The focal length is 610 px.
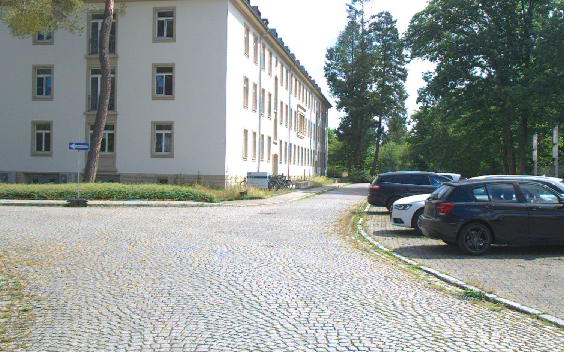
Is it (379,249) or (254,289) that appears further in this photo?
(379,249)

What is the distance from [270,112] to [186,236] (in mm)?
39436

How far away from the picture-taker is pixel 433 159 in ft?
184

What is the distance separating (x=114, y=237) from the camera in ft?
44.5

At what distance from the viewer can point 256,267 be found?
932 centimetres

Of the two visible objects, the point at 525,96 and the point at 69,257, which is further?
the point at 525,96

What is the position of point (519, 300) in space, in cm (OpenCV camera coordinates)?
(307, 153, 783)

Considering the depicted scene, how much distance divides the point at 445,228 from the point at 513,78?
149 ft

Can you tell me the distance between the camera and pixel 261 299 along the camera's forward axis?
7125 mm

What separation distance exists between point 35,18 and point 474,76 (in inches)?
2016

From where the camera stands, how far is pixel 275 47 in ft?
175

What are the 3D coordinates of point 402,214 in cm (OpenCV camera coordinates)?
(309, 94, 1559)

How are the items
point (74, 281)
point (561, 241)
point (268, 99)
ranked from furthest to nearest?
point (268, 99), point (561, 241), point (74, 281)

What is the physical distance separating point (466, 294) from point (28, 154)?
3736 centimetres

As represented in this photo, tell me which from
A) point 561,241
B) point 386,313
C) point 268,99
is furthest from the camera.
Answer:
point 268,99

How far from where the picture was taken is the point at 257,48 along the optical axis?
153ft

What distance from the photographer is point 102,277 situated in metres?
8.66

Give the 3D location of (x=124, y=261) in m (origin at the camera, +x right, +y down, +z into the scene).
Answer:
(-2.58, 1.34, 9.92)

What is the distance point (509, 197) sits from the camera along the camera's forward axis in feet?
40.4

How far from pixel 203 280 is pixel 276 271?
4.24ft

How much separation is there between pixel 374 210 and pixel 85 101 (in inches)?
922

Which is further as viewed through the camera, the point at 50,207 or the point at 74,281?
the point at 50,207

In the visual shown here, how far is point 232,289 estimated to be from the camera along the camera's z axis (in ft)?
25.0
